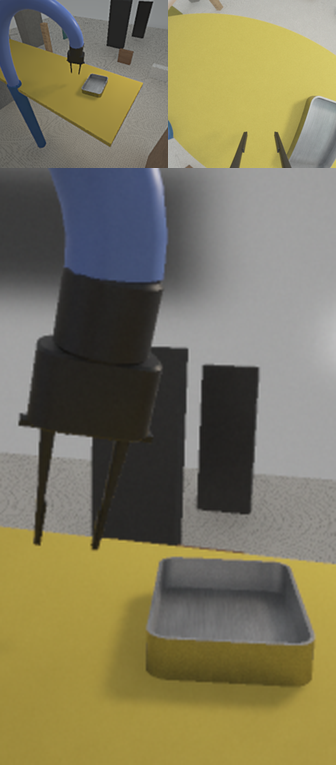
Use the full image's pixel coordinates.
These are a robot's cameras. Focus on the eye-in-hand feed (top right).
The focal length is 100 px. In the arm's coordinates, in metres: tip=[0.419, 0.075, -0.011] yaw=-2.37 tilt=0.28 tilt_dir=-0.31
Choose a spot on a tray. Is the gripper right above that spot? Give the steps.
Tray: at (319, 135)
Spot straight below the gripper: (265, 122)
Gap right in the picture: about 0.137 m
Gap up in the picture: about -0.034 m
Picture right, in the arm's axes = (cos(yaw), sin(yaw)) = (cos(-2.37), sin(-2.37)) = (-0.717, -0.697)
Picture up, in the arm's axes = (-sin(yaw), cos(yaw)) = (0.697, -0.717)
Move = gap right * picture right + gap up * picture up = 0.137 * (-0.717, -0.697) + (-0.034) * (0.697, -0.717) = (-0.122, -0.071) m
Target = tip + move = (0.419, 0.075) + (-0.122, -0.071) = (0.297, 0.004) m
Distance to move = sqrt((-0.122)^2 + (-0.071)^2) = 0.141 m
Lined up (within 0.02 m)? 0.141 >= 0.02, so no
